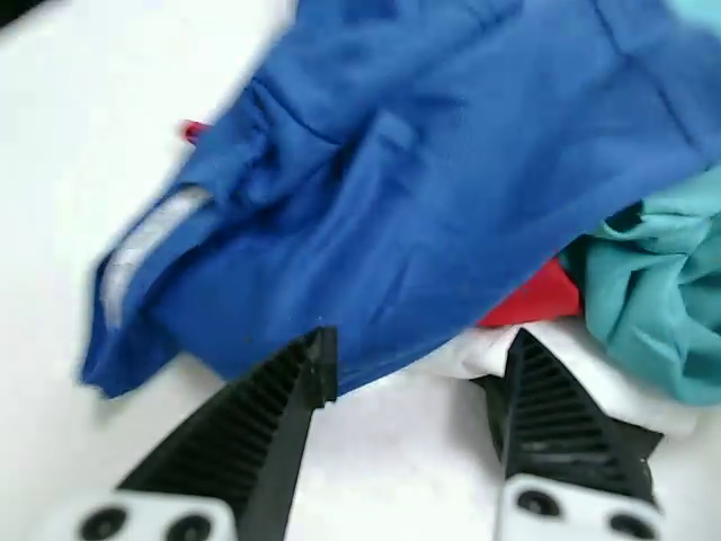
The difference in camera distance, the point at (64, 339) minus the blue shirt at pixel (429, 192), is 0.097 m.
The difference in camera distance, the point at (170, 114) minus the point at (549, 76), is 0.114 m.
The difference in camera distance, the point at (303, 156) minus the point at (585, 436), is 0.118 m.
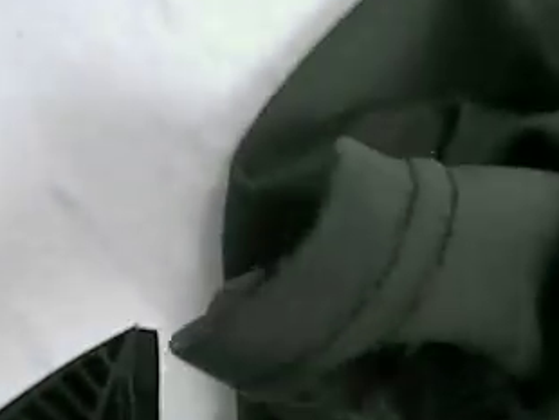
The difference in camera distance, the table at pixel (76, 8) minus the point at (109, 359), is 0.057 m.
The difference in camera distance, the point at (33, 357) minus the point at (494, 40), is 0.025 m.
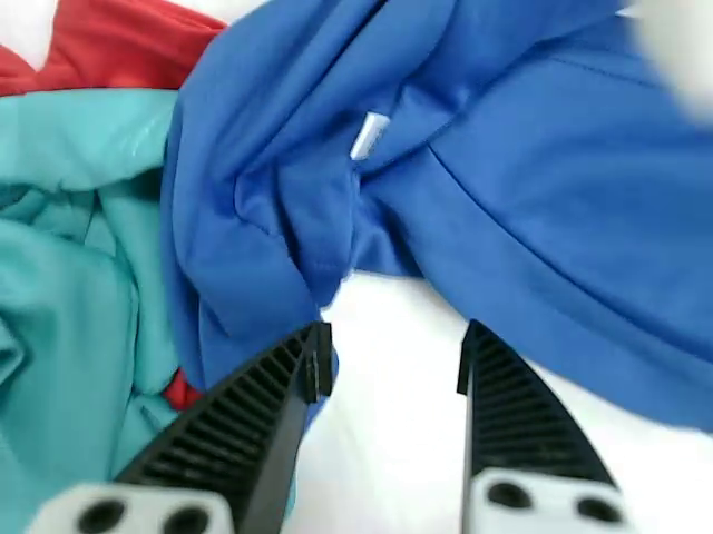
The difference in camera distance, the point at (599, 32) minus the point at (95, 503), is 0.104 m.
